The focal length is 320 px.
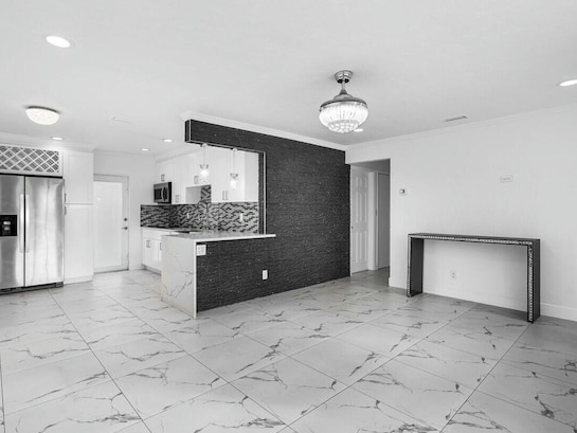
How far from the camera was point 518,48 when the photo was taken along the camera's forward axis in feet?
8.12

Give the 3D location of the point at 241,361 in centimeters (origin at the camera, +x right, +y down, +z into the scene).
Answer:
(-40, 124, 277)

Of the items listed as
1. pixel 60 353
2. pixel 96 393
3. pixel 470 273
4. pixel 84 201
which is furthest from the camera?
pixel 84 201

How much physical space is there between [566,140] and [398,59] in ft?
8.93

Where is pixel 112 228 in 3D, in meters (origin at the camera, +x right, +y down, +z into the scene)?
(-3.76, 0.25, 6.77)

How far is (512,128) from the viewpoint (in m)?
4.27

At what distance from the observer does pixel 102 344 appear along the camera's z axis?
3.09m

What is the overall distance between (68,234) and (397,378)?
572 centimetres

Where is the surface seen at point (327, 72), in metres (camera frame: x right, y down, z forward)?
(0.34, -1.26, 2.83)

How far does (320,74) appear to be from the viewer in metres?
2.87

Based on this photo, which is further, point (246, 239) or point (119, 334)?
point (246, 239)

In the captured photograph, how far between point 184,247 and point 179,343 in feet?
4.36

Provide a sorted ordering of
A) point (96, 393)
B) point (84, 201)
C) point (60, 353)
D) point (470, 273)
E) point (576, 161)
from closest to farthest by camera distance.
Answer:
point (96, 393)
point (60, 353)
point (576, 161)
point (470, 273)
point (84, 201)

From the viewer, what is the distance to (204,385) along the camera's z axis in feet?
7.80

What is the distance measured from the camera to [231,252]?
4388 mm

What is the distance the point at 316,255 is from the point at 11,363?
13.5 ft

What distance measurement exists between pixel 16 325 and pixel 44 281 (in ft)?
6.26

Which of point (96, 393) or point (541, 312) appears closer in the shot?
point (96, 393)

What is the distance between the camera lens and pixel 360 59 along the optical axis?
261 cm

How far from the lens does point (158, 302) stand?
4.55 metres

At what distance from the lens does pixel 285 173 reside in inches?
202

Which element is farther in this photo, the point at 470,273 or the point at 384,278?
the point at 384,278

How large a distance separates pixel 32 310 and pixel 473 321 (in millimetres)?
5533
